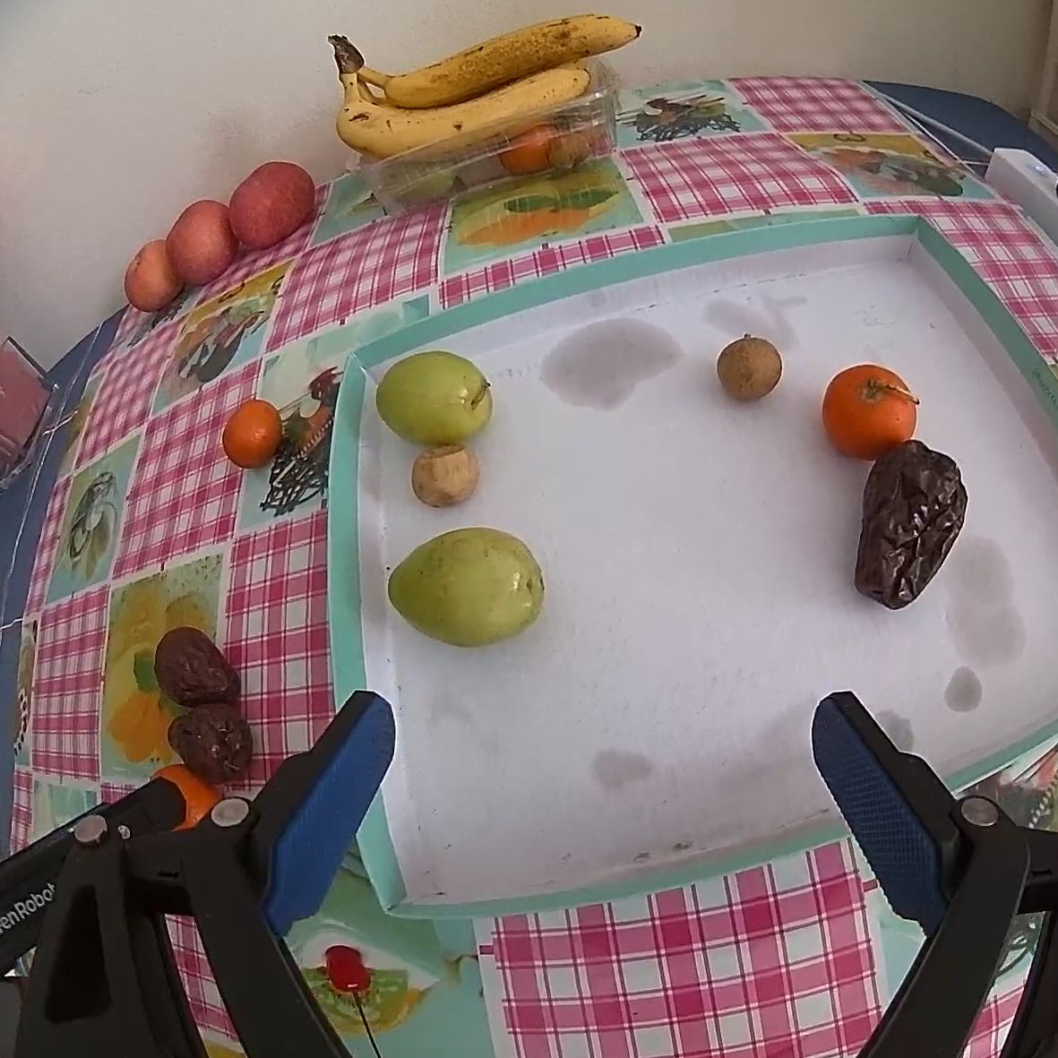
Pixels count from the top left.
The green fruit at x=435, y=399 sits one hundred ninety-eight millimetres from the camera.
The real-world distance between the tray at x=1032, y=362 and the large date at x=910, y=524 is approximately one hundred fifteen millimetres.
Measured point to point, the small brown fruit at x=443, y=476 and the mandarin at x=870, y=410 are one hundred fifty-five millimetres apart.
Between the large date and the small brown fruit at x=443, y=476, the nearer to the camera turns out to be the large date.
